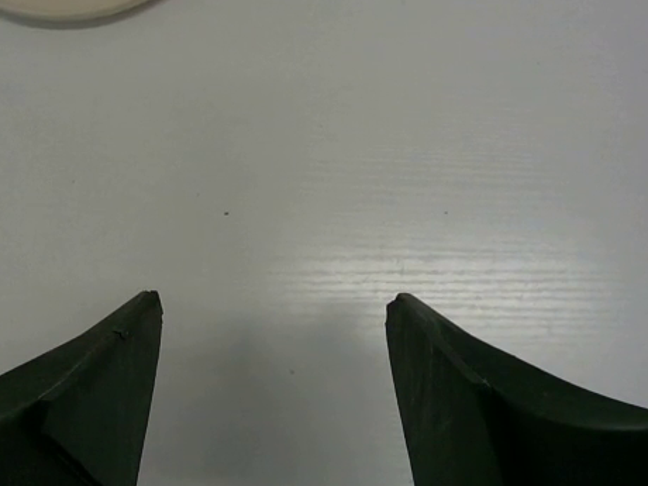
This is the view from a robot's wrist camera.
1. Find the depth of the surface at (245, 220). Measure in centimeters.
About 29 cm
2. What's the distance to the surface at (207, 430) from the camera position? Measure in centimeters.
About 27 cm
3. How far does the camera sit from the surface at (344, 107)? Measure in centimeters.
About 30 cm
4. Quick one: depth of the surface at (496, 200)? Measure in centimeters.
About 29 cm
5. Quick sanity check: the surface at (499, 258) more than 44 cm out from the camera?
No
